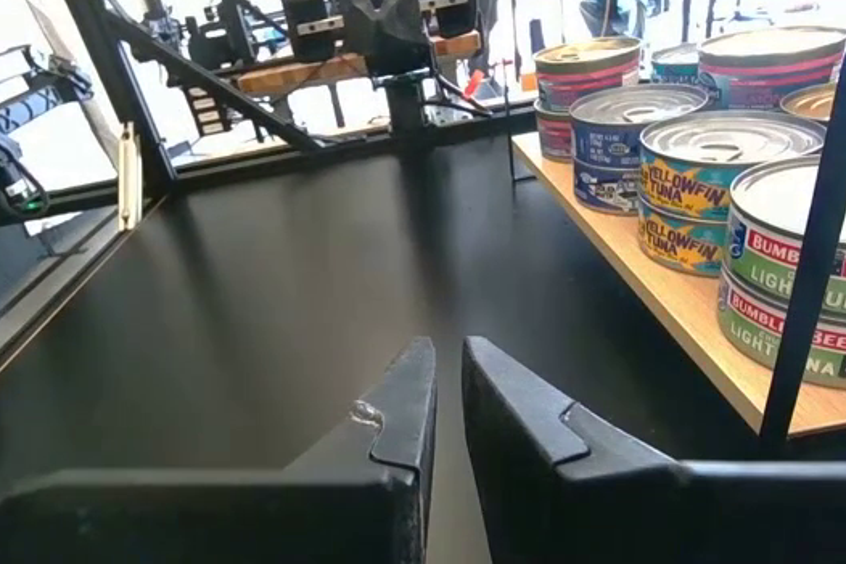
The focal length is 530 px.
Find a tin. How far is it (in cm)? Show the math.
Location: (583, 68)
Edge pixels: (538, 83), (637, 64)
Apparent span = √((637 − 538)² + (83 − 64)²) = 101 px
Real span ≈ 7.5 cm
Distance = focal length × real span ÷ apparent span = 530 × 7.5 ÷ 101 = 39.4 cm
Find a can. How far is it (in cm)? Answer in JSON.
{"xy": [705, 147], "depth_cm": 27.1}
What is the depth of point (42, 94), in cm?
77.7
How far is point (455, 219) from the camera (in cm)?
49.9
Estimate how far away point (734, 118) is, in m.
0.292
